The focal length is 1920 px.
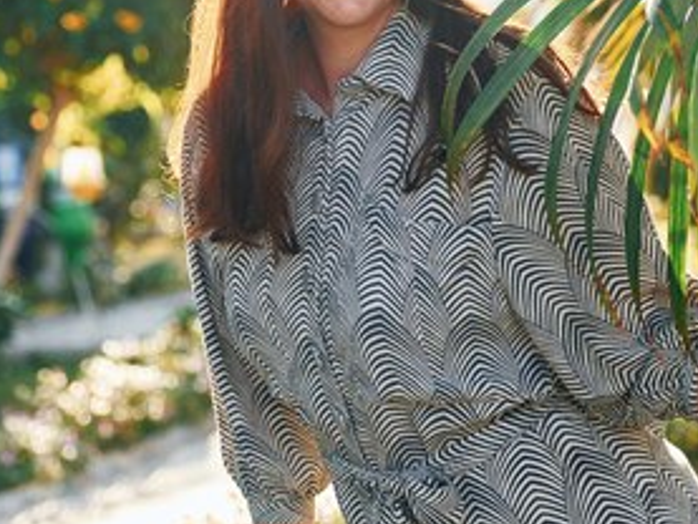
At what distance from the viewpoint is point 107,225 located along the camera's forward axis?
21.0 metres

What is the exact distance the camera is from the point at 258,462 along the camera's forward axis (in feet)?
8.97

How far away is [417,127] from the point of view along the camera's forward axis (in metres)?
2.47

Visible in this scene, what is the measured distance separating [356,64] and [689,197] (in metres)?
0.64

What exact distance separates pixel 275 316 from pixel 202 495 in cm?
685

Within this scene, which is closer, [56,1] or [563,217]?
[563,217]

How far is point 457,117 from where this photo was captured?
248 centimetres

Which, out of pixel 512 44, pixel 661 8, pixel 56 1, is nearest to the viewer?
pixel 661 8

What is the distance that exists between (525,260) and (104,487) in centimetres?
778

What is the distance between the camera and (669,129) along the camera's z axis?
240 centimetres

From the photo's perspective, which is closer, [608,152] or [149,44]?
[608,152]

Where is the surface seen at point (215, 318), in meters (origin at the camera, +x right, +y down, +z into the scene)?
(-0.19, 0.08, 2.73)

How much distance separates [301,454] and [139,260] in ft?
66.5

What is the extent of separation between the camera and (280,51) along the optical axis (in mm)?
2659

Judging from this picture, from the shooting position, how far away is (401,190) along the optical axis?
8.04 feet

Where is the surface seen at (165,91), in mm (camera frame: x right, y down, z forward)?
(-1209, -1119, 12539)

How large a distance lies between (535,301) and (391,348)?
0.62ft

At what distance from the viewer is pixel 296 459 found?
274cm

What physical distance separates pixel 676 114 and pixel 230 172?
68 cm

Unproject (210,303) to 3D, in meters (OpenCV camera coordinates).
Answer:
(-0.20, 0.06, 2.72)

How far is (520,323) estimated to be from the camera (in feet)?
7.92

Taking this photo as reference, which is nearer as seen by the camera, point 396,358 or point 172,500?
point 396,358

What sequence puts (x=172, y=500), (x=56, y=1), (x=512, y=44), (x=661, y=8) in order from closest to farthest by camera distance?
(x=661, y=8), (x=512, y=44), (x=172, y=500), (x=56, y=1)
